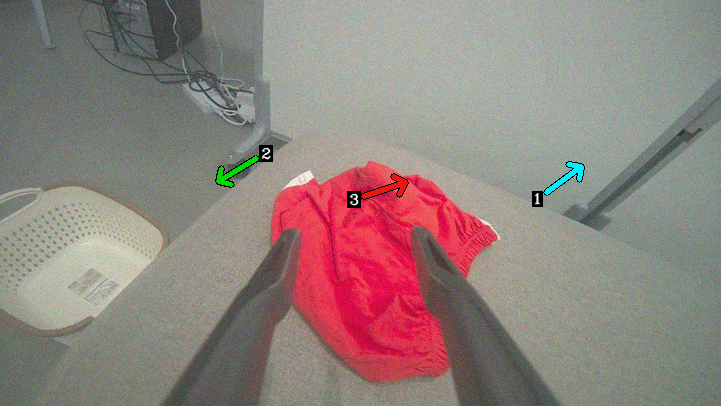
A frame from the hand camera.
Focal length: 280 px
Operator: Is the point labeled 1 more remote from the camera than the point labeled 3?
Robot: yes
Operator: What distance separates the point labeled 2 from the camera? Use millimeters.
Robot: From where the picture was taken, the point labeled 2 is about 873 mm away.
